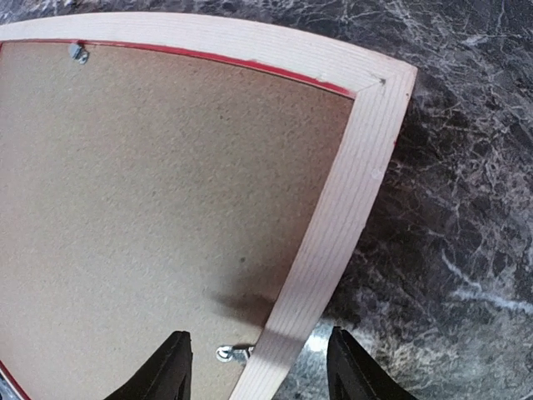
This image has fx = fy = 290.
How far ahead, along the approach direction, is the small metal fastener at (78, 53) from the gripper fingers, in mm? approximately 85 millimetres
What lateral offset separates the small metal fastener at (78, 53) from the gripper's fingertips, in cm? left by 10.3 centimetres
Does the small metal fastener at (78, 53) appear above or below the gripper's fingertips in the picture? above
